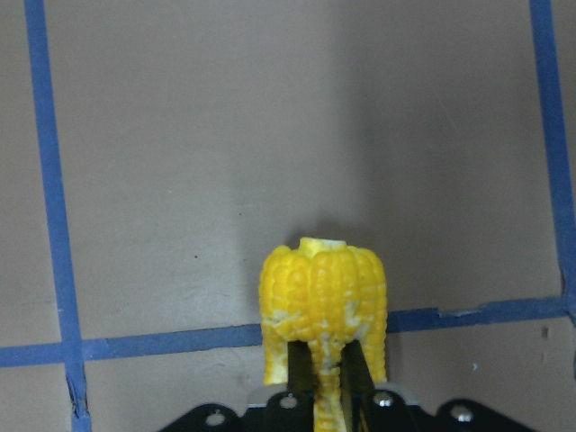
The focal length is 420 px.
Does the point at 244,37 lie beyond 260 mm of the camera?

No

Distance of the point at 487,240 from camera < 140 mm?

No

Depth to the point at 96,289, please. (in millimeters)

~201 mm

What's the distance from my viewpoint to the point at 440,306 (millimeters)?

~194 mm

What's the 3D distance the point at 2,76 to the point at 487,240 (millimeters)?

~246 mm

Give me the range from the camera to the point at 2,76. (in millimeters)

~203 mm

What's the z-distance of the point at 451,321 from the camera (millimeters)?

~193 mm

